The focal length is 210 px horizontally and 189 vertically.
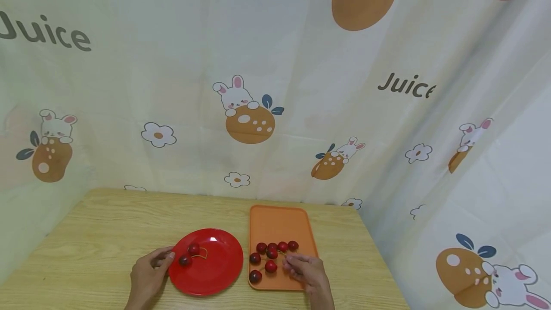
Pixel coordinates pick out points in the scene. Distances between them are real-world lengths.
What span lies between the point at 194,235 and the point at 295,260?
0.924ft

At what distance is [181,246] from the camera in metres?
0.58

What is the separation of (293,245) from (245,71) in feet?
1.87

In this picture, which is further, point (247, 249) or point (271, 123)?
point (247, 249)

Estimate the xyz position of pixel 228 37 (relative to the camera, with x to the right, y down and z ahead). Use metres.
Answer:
(-0.077, -0.269, 0.435)

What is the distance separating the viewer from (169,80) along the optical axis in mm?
485

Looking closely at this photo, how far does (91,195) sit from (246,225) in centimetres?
52.4

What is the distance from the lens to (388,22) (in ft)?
1.48

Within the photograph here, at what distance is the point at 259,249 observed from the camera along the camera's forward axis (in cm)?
63.3

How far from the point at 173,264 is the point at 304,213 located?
464 mm

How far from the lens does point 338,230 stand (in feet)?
2.50

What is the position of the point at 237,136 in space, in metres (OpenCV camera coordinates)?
(-0.081, -0.057, 0.594)

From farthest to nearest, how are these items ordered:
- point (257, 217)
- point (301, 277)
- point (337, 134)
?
point (257, 217)
point (337, 134)
point (301, 277)

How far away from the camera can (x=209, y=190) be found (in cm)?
77.5

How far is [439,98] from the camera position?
613 millimetres

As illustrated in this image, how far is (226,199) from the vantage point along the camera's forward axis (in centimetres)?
80.8

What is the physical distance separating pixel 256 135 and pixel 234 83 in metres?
0.17

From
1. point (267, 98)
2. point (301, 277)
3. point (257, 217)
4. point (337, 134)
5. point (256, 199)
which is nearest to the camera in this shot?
point (267, 98)

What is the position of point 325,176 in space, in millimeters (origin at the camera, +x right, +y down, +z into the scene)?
(216, 87, 781)

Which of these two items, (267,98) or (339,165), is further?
(339,165)

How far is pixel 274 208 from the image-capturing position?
2.625 ft

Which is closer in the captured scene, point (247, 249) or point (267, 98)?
point (267, 98)

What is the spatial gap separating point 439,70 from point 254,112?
0.51 metres
